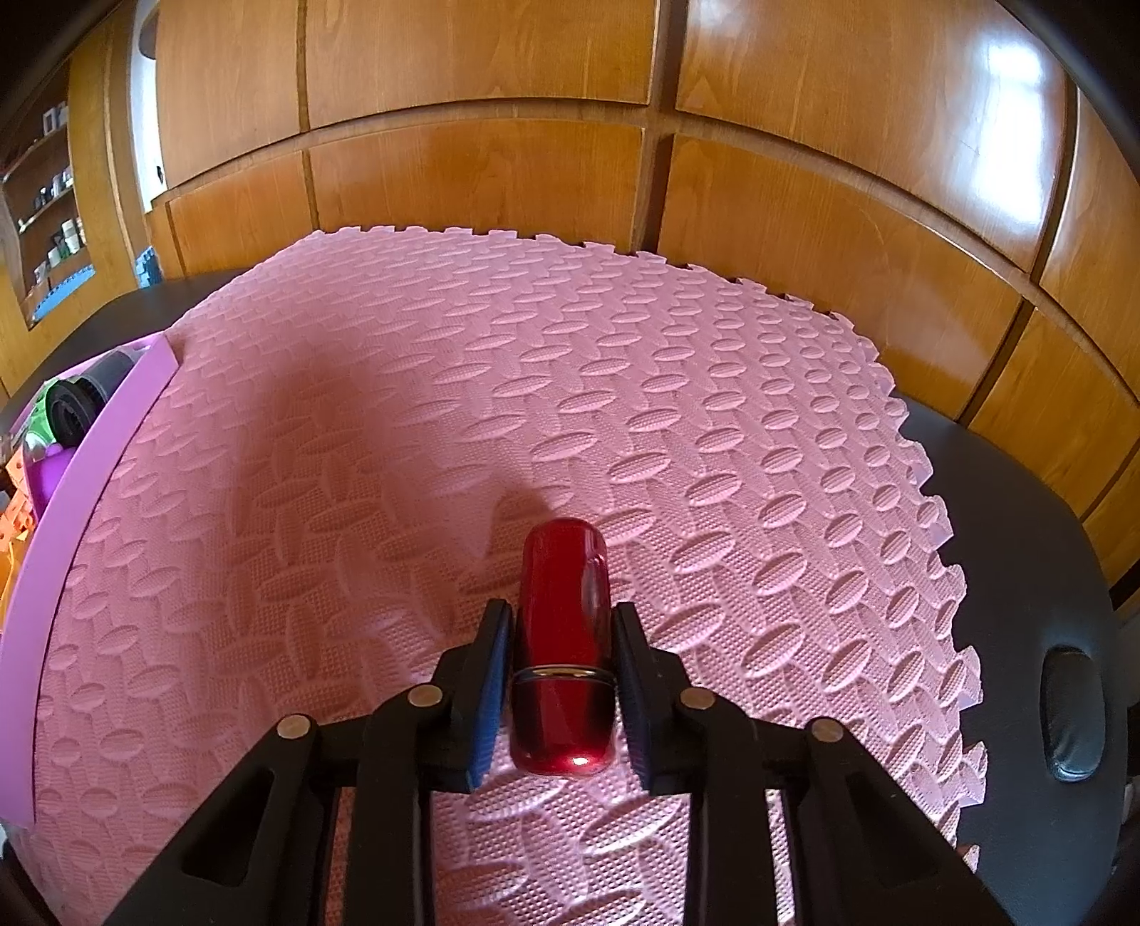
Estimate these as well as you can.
Am I right that the glossy red capsule located at x=562, y=627 is wider than 4 centimetres? (Y/N)
N
Tell me which of the glossy red capsule located at x=562, y=627 and the pink foam mat located at x=498, y=399 sits nearer to the lens.
the glossy red capsule
